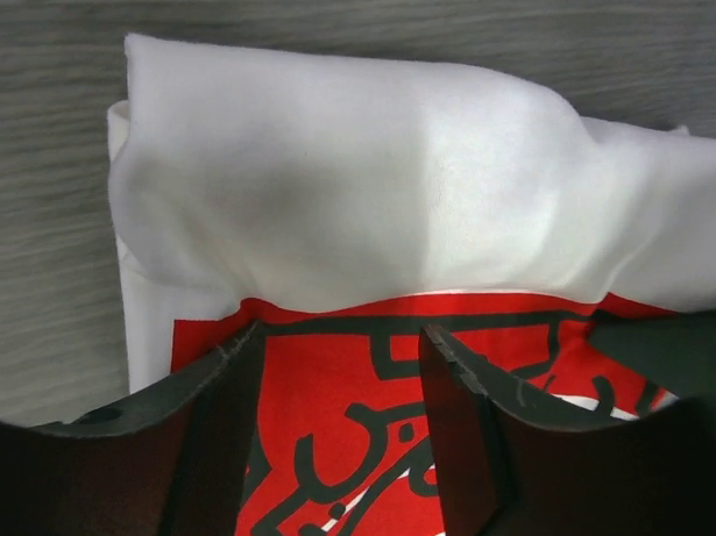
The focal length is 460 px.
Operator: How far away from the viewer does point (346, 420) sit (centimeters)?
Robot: Estimated at 16.8 cm.
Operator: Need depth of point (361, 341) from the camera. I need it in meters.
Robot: Looks like 0.160 m.
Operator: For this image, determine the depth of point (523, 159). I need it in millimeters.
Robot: That's 139 mm.
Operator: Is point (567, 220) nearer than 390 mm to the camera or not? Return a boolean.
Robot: True
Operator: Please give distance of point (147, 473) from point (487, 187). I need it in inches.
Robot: approx 4.5 in
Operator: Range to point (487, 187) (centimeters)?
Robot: Roughly 13.7 cm from the viewpoint.
